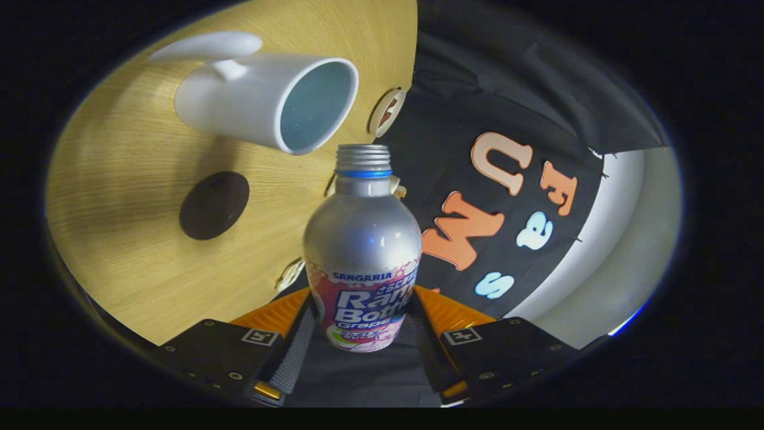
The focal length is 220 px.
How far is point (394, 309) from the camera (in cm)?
11.7
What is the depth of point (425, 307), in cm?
10.8
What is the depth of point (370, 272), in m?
0.098
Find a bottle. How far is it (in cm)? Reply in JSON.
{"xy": [361, 237], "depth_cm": 9.6}
